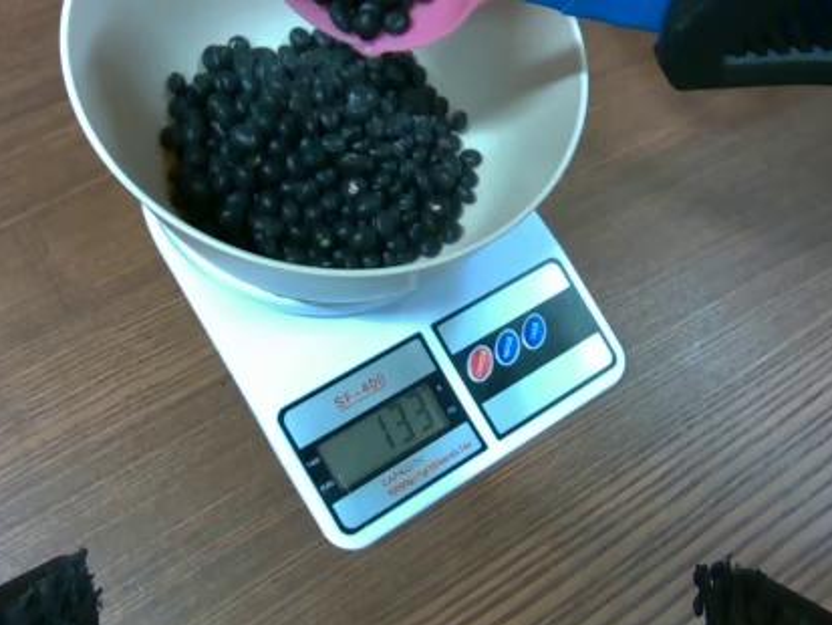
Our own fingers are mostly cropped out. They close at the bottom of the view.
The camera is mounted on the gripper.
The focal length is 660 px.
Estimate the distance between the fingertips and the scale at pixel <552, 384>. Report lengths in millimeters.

196 millimetres

